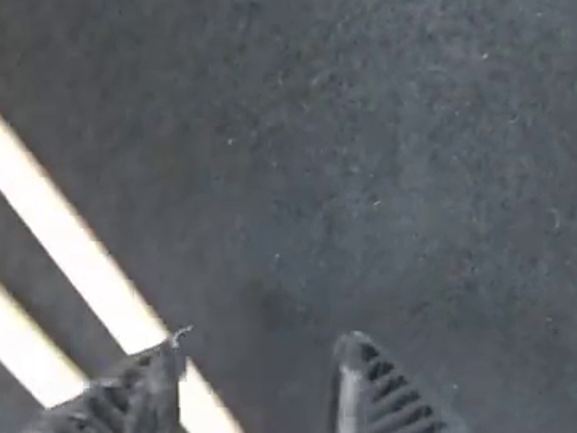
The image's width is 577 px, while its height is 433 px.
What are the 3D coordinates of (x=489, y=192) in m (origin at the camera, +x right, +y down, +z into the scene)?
(0.044, -0.005, 0.163)

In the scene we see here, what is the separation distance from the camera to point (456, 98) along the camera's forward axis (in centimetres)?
16.4

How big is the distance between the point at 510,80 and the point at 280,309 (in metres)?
0.071

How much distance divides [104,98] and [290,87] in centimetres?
3.9

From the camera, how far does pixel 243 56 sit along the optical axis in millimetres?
157

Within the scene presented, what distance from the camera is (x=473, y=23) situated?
0.166 m

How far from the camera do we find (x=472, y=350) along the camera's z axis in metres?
0.160

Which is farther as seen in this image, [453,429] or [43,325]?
[43,325]

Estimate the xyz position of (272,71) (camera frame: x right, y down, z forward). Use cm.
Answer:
(-0.4, -3.1, 15.8)

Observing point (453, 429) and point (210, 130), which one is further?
point (210, 130)

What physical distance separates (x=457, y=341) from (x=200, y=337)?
0.183 ft

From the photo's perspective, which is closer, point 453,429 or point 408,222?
point 453,429

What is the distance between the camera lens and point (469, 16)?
166mm

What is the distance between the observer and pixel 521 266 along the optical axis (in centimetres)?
16.3

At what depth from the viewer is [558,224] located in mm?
165

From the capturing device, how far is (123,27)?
0.153 m

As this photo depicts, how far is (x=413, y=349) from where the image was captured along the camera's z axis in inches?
6.22

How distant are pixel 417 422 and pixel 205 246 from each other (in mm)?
66

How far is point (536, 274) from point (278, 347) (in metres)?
0.059

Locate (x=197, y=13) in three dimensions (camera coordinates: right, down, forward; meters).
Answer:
(-0.019, -0.043, 0.156)

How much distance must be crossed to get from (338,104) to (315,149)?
0.011 meters
